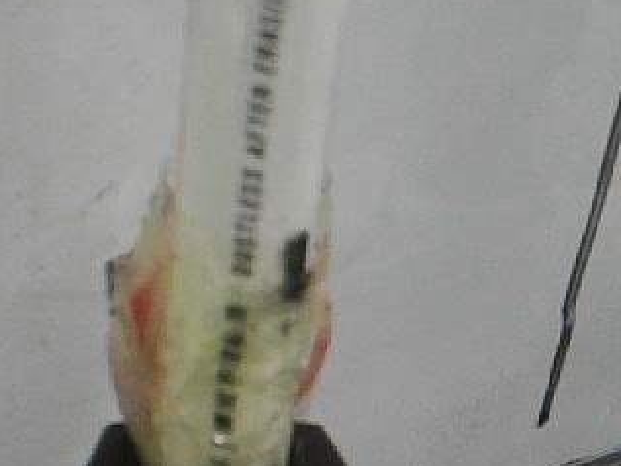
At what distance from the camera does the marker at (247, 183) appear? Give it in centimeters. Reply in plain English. The range from the camera to the marker at (247, 183) is 8.2 cm.
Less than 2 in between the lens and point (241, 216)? no
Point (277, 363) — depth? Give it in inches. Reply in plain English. The distance between the lens and point (277, 363) is 3.4 in.
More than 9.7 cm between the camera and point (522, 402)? yes
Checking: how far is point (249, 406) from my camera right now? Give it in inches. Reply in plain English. Measured from the camera, point (249, 406) is 3.5 in away.
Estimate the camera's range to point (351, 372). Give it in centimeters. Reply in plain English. Relative to the camera, point (351, 372) sits at a depth of 17.4 cm.
